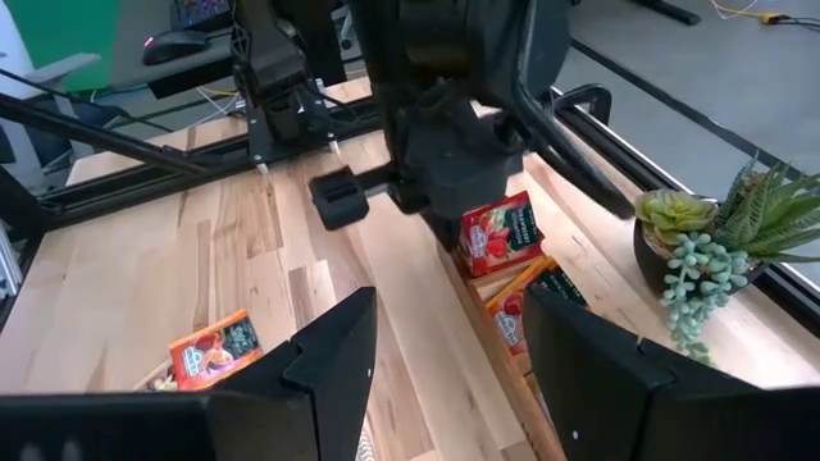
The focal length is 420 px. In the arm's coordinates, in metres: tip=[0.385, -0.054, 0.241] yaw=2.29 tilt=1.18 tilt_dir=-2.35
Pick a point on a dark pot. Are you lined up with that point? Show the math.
Dark pot: at (652, 265)
Where the gripper would land if lowered straight down: below the picture
Error right in the picture ~ 0.157 m
Error up in the picture ~ 0.168 m
Picture right, in the arm's axes = (cos(yaw), sin(yaw)) = (cos(2.29), sin(2.29)) = (-0.659, 0.752)
Picture up, in the arm's axes = (-sin(yaw), cos(yaw)) = (-0.752, -0.659)
Move = error right * picture right + error up * picture up = 0.157 * (-0.659, 0.752) + 0.168 * (-0.752, -0.659) = (-0.230, 0.007) m
Goal = tip + move = (0.385, -0.054) + (-0.230, 0.007) = (0.155, -0.047) m
Distance to move = sqrt((-0.230)**2 + 0.007**2) = 0.230 m
Lined up (within 0.02 m)? 0.230 >= 0.02, so no
